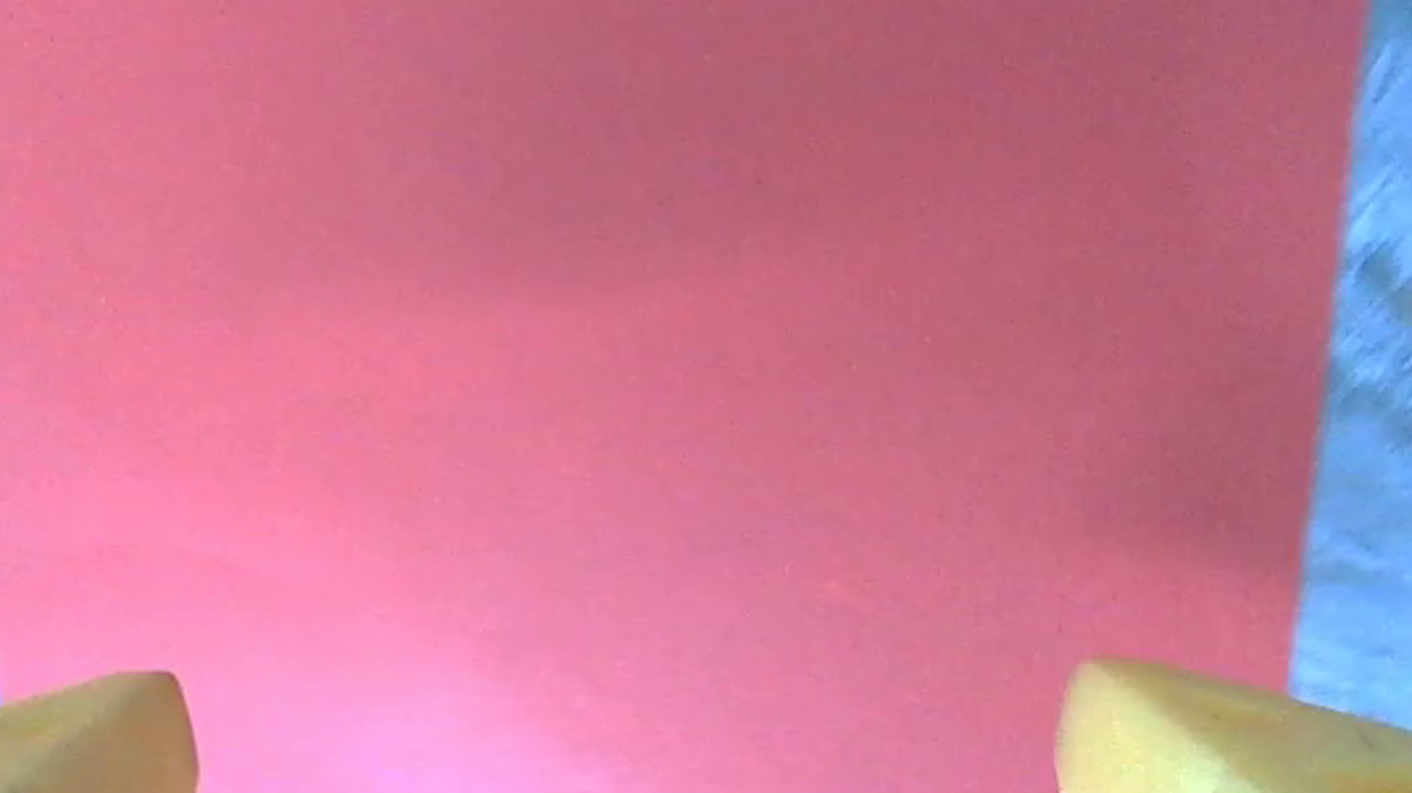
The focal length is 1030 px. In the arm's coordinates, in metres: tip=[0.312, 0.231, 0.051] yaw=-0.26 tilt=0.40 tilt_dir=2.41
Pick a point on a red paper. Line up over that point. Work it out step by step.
Red paper: at (615, 301)
Spot straight below the gripper: (729, 541)
Gap right in the image ≈ -0.014 m
Gap up in the image ≈ 0.029 m
Image right, in the arm's axes = (cos(yaw), sin(yaw)) = (cos(-0.26), sin(-0.26)) = (0.966, -0.257)
Image up, in the arm's axes = (-sin(yaw), cos(yaw)) = (0.257, 0.966)
Move = gap right × image right + gap up × image up = -0.014 × (0.966, -0.257) + 0.029 × (0.257, 0.966) = (-0.006, 0.032) m
Goal = tip + move = (0.312, 0.231) + (-0.006, 0.032) = (0.306, 0.263) m
Distance to move = √((-0.006)² + 0.032²) = 0.033 m
Already lined up (within 0.02 m)? 0.033 ≥ 0.02, so no
